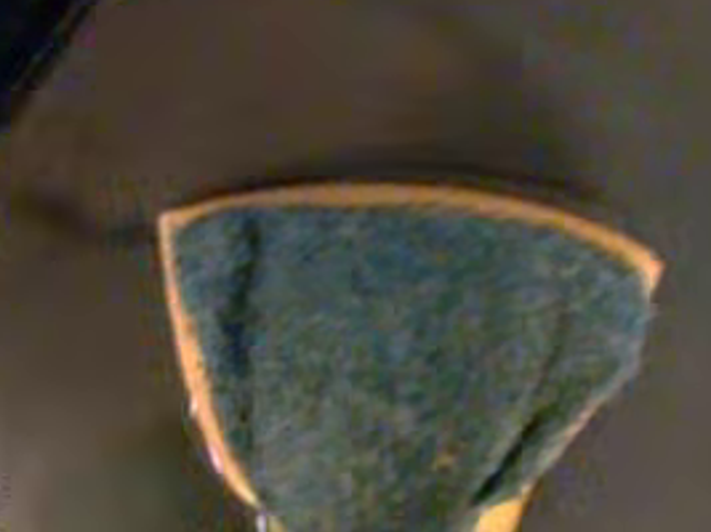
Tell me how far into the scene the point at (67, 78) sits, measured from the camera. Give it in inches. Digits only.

4.4

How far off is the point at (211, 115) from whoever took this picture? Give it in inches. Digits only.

4.4

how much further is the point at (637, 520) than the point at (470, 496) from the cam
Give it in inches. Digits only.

0.9

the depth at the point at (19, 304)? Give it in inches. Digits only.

4.3

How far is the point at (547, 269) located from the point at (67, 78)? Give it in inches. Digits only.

2.5

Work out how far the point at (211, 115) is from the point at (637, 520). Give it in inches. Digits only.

3.1

